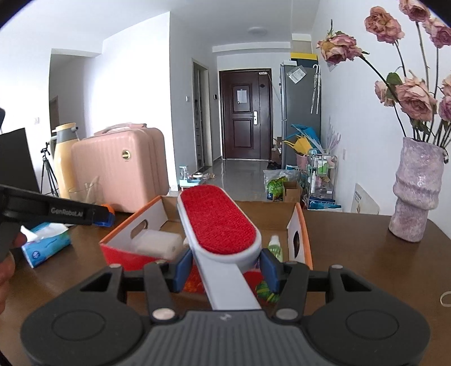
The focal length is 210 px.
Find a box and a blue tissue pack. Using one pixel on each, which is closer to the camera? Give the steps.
Box: at (295, 192), depth ≈ 219.5 cm
Blue tissue pack: at (52, 236), depth ≈ 35.1 cm
Depths: 35.1 < 219.5
Closer: blue tissue pack
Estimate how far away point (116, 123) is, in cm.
285.4
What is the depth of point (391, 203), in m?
0.80
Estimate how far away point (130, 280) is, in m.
0.08
